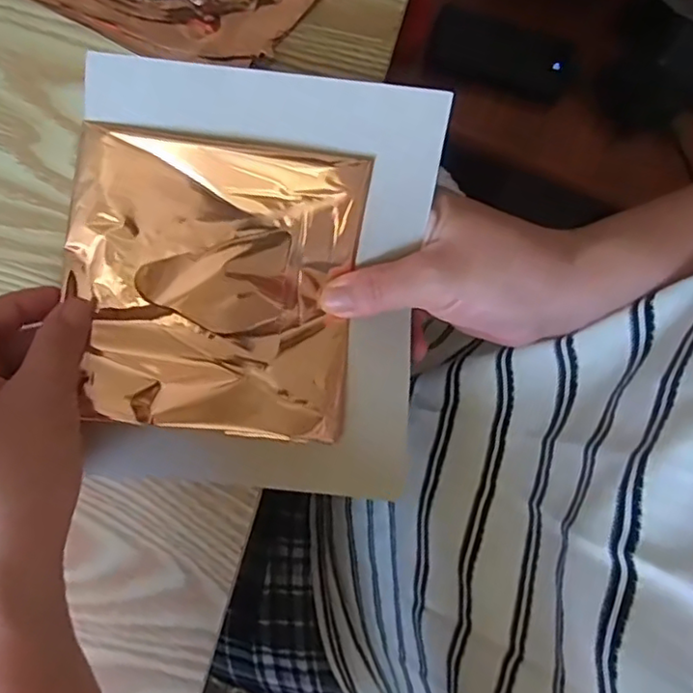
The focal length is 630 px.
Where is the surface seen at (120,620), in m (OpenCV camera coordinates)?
(-0.105, 0.123, 0.293)

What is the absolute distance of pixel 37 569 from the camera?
0.205m

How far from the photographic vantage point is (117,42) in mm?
318

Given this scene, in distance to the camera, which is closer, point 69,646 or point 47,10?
point 69,646

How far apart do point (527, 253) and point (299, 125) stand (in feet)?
0.378

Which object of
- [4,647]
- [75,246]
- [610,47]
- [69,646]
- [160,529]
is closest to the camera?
[4,647]

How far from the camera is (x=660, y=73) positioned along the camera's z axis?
71.1 centimetres

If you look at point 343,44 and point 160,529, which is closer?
point 160,529

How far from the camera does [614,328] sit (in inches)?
11.83

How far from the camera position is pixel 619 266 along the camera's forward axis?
0.954 feet

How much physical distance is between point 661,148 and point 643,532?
0.628 metres

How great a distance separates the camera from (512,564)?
0.303 meters

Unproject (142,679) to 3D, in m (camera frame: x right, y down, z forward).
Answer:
(-0.094, 0.146, 0.293)

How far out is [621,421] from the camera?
269 mm

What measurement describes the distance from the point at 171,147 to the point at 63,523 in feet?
0.530

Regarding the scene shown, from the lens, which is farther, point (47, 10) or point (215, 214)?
point (47, 10)

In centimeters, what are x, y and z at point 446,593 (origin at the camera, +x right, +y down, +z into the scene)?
(4.3, 11.3, 32.6)

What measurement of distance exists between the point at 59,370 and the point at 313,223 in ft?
0.421

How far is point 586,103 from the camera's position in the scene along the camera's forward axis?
28.17 inches

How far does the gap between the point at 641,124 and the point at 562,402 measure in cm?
55.2

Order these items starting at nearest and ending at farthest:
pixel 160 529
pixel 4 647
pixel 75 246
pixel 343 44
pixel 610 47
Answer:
pixel 4 647 → pixel 75 246 → pixel 160 529 → pixel 343 44 → pixel 610 47

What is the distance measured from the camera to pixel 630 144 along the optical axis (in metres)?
0.729

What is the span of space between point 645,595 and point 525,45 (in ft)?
2.095
